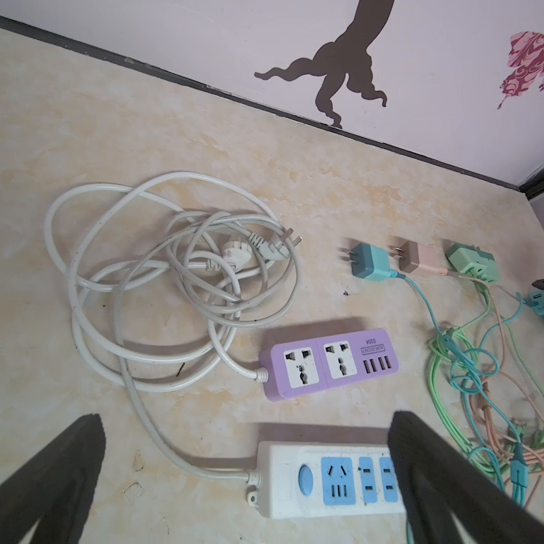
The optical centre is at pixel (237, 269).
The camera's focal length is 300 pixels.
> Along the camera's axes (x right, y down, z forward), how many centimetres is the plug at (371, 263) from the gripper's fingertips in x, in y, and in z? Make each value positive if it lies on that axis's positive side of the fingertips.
(17.1, -4.5, 31.3)
